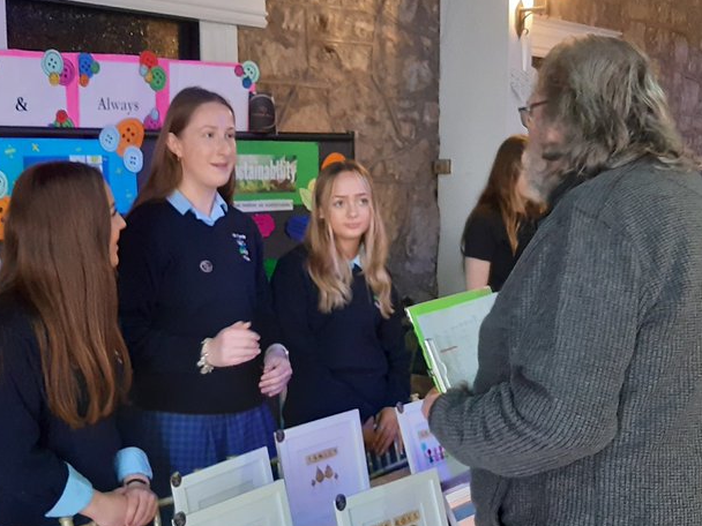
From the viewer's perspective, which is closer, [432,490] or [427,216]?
[432,490]

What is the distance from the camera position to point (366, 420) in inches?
109

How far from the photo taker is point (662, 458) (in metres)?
1.25

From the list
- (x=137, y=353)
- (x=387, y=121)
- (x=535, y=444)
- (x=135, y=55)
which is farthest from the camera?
(x=387, y=121)

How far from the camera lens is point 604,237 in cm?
123

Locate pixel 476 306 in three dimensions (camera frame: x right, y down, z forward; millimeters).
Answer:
(247, 85, 1987)

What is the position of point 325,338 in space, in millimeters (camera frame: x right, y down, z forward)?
(-70, 205, 2736)

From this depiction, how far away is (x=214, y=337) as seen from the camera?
243 centimetres

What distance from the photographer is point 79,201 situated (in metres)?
1.90

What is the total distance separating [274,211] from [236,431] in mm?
1254

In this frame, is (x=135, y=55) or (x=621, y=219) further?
(x=135, y=55)

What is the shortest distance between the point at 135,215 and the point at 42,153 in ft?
1.62

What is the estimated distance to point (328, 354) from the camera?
273 cm

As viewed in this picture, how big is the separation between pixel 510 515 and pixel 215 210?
1.39 meters

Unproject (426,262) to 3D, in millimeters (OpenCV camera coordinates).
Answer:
(388, -2, 5168)

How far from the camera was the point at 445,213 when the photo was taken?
5.24 meters

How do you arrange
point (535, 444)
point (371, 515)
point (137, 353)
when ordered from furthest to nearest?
point (137, 353) → point (371, 515) → point (535, 444)

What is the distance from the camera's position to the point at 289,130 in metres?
4.29

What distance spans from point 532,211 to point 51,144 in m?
1.60

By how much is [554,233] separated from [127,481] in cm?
117

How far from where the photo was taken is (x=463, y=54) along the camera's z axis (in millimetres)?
5168

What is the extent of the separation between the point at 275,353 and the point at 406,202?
263cm

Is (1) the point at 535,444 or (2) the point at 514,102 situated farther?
(2) the point at 514,102
